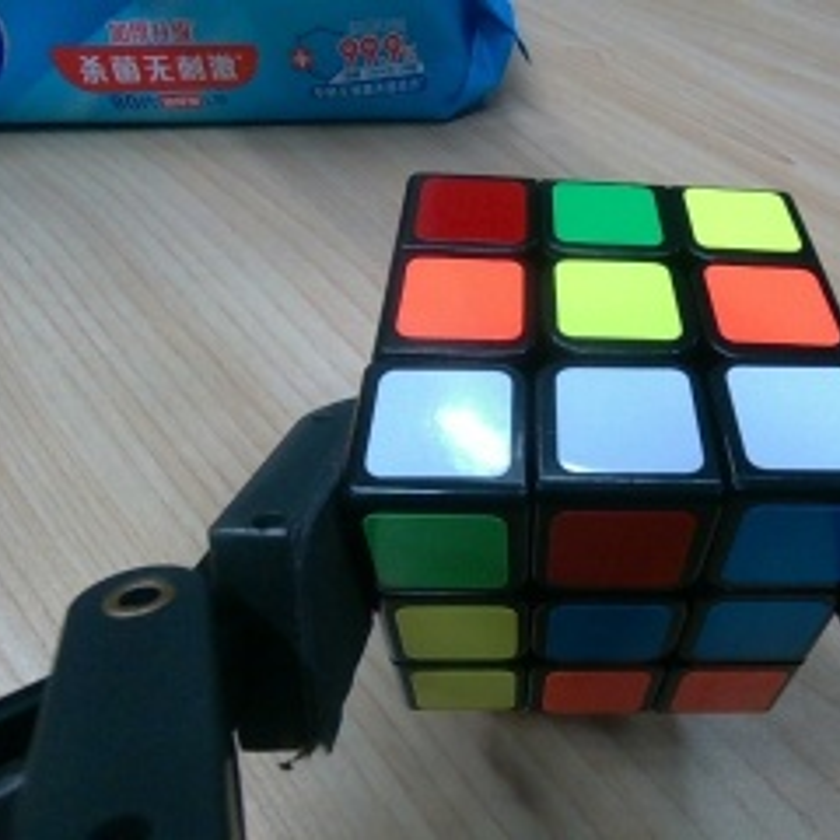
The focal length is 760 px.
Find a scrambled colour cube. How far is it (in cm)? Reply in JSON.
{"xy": [607, 316], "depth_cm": 7.7}
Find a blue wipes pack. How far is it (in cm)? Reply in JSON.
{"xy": [183, 61], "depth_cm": 23.6}
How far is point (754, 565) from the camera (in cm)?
7.7
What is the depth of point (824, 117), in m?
0.296
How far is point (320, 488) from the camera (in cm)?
7.2
